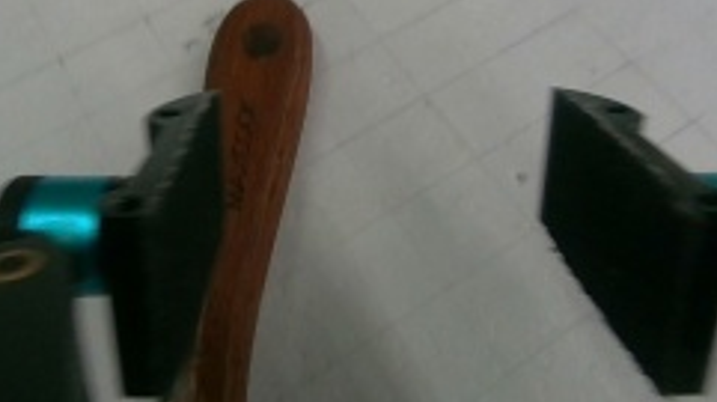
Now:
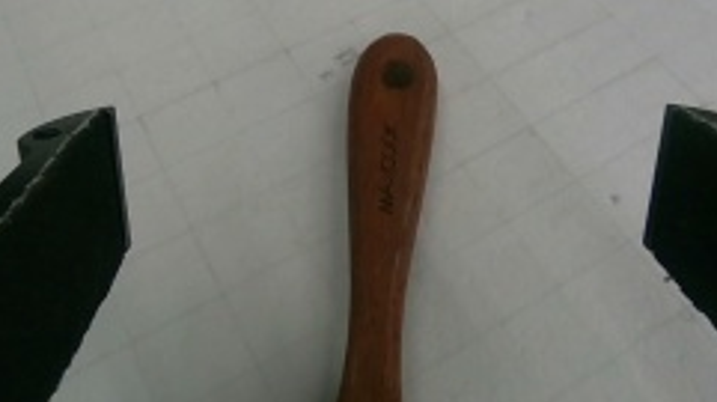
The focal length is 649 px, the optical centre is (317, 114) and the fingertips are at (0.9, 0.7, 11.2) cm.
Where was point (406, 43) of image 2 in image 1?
[274, 3]
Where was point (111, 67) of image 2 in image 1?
out of view
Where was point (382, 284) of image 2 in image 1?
[223, 298]
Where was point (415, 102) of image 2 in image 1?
[279, 73]
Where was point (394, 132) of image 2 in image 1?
[251, 110]
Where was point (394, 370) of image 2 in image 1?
[238, 401]
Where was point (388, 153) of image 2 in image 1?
[242, 136]
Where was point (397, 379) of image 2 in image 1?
out of view
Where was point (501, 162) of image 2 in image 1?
[388, 139]
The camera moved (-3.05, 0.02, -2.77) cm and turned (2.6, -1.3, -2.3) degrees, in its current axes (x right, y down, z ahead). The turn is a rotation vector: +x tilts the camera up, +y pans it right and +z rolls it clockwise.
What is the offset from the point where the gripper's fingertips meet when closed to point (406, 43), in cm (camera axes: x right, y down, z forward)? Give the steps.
Match in image 1: (274, 3)
Lens distortion: small
With the camera's turn undone = (274, 3) rotated by (-2.6, 1.3, 2.3) degrees = (293, 32)
Parallax in x = 293 − 406 = -113 px
Pixels from centre = 293 − 317 = -24 px
Depth = (focal length × move right − pixels from centre × move ahead) / parallax = (649 × (-3.05) − (-24) × (-2.77)) / (-113) = (-1979.45 − 66.48) / (-113) = -2045.93 / (-113) = 18.1 cm
Right of the camera = (x − centre x) × depth / focal length = (406 − 317) × 18.1 / 649 = 2.5 cm
Down from the camera = (y − centre y) × depth / focal length = (43 − 114) × 18.1 / 649 = -2.0 cm
From the fingertips = (right, down, depth) − fingertips = (2.5, -2.0, 18.1) − (0.9, 0.7, 11.2) = (1.6, -2.7, 6.9) cm
Is that point where the fingertips would close? no
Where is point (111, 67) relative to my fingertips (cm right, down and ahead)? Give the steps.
Match in image 1: out of view, so can't triangulate
Depth ≈ 19.8 cm
Right of the camera = (x − centre x) × depth / focal length = (111 − 317) × 19.8 / 649 = -6.3 cm
Down from the camera = (y − centre y) × depth / focal length = (67 − 114) × 19.8 / 649 = -1.4 cm
From the fingertips = (right, down, depth) − fingertips = (-6.3, -1.4, 19.8) − (0.9, 0.7, 11.2) = (-7.2, -2.1, 8.6) cm
Is that point where the fingertips would close? no
